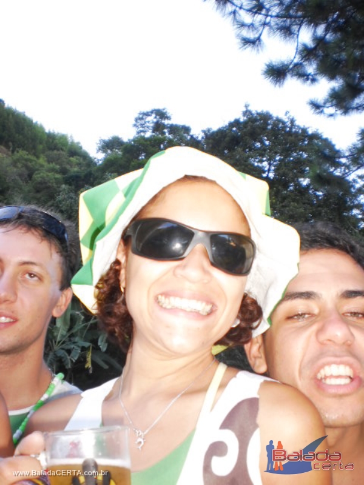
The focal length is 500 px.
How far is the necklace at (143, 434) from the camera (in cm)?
66.8
